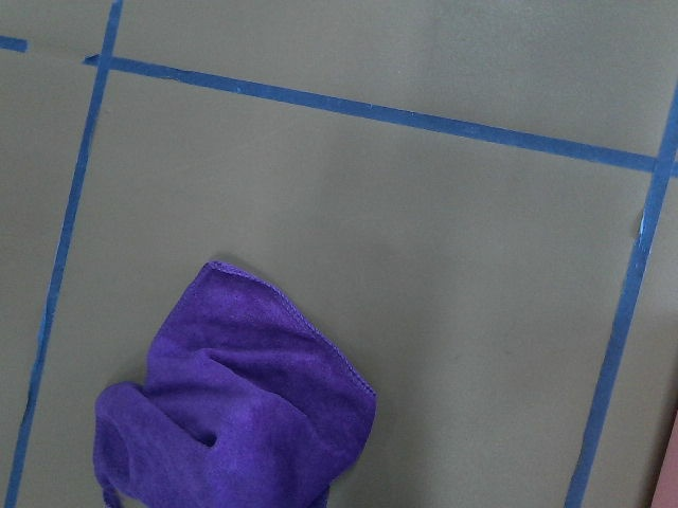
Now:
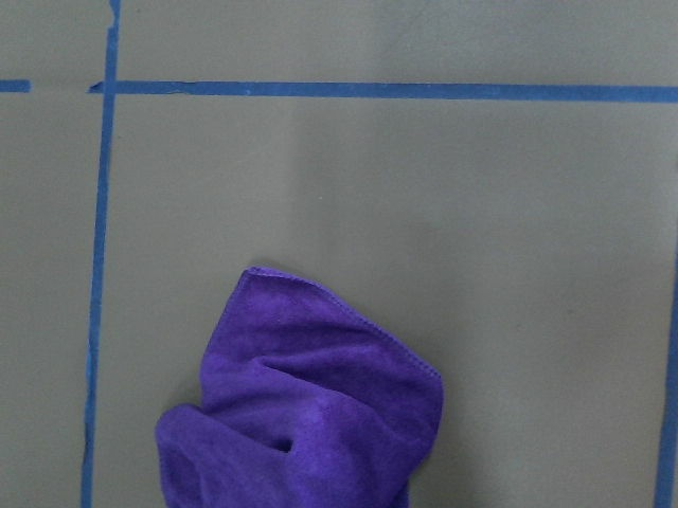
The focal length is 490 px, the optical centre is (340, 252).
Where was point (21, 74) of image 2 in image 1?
[20, 33]
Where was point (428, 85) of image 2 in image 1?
[411, 113]
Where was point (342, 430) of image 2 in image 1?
[271, 432]
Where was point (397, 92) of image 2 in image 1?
[380, 115]
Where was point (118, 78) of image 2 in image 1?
[114, 54]
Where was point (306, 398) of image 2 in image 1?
[241, 397]
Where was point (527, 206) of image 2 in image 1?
[484, 246]
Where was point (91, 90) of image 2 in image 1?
[86, 61]
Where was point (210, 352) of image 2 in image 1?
[161, 336]
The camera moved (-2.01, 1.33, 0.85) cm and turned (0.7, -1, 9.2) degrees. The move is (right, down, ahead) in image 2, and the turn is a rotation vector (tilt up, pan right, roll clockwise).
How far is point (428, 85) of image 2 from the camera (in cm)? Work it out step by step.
In image 1: (411, 113)
Lens distortion: small
Corrected for the turn = (411, 113) rotated by (-0.7, 1, -9.2) degrees = (397, 109)
Disparity in x = 397 - 428 = -31 px
Pixels from centre = 397 - 340 = 57 px
Depth = (focal length * move right - pixels from centre * move ahead) / disparity = (490 * (-2.01) - 57 * 0.85) / (-31) = (-984.9 - 48.45) / (-31) = -1033.35 / (-31) = 33.3 cm
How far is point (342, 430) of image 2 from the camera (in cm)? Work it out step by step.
In image 1: (271, 432)
Lens distortion: small
Corrected for the turn = (271, 432) rotated by (-0.7, 1, -9.2) degrees = (310, 447)
Disparity in x = 310 - 342 = -32 px
Pixels from centre = 310 - 340 = -30 px
Depth = (focal length * move right - pixels from centre * move ahead) / disparity = (490 * (-2.01) - (-30) * 0.85) / (-32) = (-984.9 - (-25.5)) / (-32) = -959.4 / (-32) = 30.0 cm
